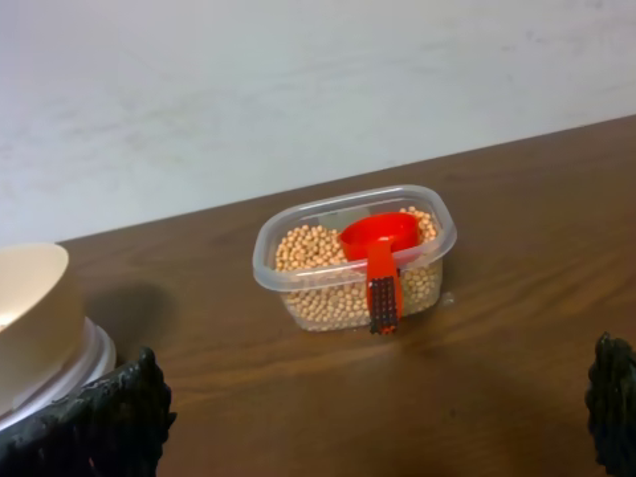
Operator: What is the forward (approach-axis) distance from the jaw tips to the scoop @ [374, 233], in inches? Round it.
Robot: 10
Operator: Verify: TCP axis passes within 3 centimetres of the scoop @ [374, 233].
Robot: Nope
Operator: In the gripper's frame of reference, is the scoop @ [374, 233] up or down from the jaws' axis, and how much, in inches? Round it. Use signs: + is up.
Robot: -3
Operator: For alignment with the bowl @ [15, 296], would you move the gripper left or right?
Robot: left
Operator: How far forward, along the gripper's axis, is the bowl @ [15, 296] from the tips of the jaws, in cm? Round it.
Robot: 24
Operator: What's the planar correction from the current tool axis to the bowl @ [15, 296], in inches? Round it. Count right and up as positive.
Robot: [-12, -5]
